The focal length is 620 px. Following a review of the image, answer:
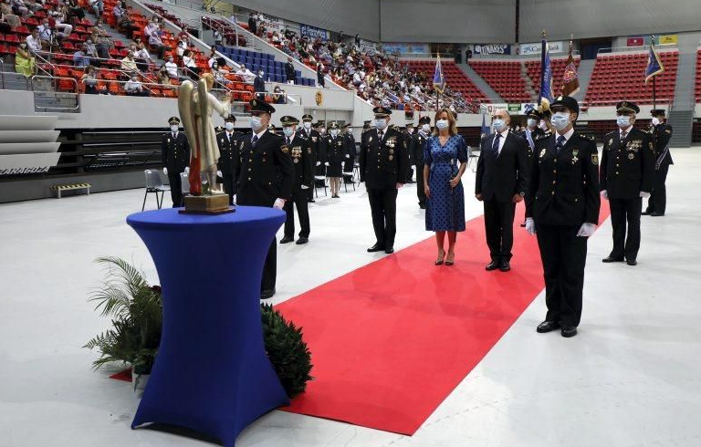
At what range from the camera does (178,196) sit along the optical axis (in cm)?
1112

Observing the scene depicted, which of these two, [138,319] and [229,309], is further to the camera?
[138,319]

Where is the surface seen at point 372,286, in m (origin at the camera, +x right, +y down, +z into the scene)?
(0.20, 0.57, 5.62)

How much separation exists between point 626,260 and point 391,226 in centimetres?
252

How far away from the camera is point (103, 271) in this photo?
20.5 ft

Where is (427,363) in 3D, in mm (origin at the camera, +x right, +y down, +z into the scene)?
(461, 837, 3724)

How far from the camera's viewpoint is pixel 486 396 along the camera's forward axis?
10.7 feet

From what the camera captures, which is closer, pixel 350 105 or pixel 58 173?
pixel 58 173

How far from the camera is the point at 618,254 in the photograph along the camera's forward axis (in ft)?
21.1

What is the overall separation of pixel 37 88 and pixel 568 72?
9970 mm

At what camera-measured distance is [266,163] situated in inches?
213

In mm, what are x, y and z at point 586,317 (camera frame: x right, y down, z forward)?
(1757, 697, 4646)

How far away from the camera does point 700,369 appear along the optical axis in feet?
11.7

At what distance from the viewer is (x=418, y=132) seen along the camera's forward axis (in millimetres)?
13840

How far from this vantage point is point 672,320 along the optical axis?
178 inches

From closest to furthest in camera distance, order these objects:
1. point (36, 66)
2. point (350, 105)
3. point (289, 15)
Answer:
point (36, 66)
point (350, 105)
point (289, 15)

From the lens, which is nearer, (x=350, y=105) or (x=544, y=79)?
(x=544, y=79)

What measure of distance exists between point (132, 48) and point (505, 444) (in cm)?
1554

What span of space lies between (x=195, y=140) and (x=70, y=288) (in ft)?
10.7

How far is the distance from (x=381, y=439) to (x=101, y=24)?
17446 mm

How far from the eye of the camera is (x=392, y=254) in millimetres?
7072

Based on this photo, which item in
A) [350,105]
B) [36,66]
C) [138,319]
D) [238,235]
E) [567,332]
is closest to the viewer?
[238,235]

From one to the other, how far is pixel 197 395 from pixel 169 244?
724mm
